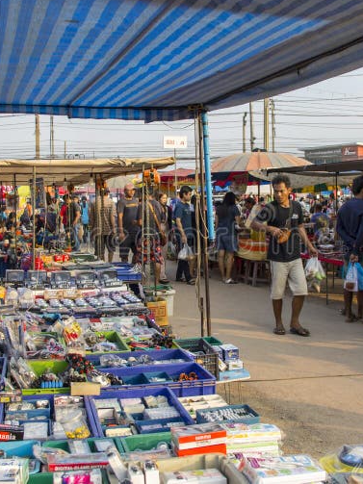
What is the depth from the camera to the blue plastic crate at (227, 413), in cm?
312.7
